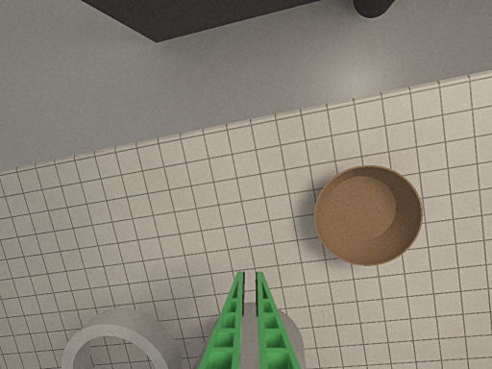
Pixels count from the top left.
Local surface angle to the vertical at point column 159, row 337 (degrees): 0
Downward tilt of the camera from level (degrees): 77
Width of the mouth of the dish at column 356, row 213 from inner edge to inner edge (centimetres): 6.7
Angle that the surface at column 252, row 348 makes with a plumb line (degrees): 2
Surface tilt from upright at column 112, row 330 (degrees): 89
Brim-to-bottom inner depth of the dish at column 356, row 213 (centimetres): 2.1
